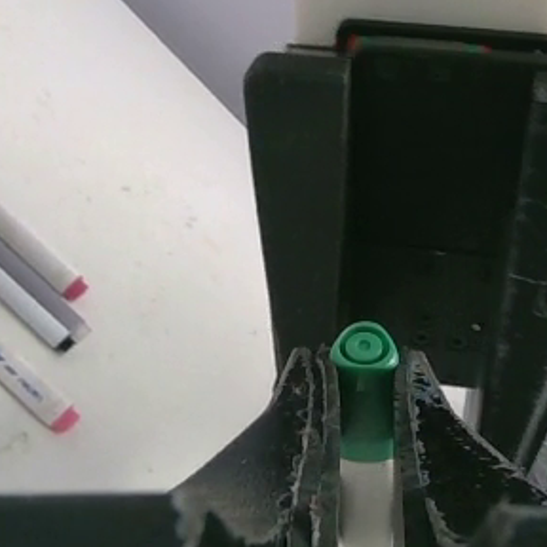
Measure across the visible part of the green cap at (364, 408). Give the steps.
Physical span ≈ 2.8 cm
Edge pixels: (364, 321), (364, 462)
Apparent span = 462 - 321 = 141 px
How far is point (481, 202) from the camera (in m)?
0.165
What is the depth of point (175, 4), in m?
0.655
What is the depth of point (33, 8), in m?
0.515
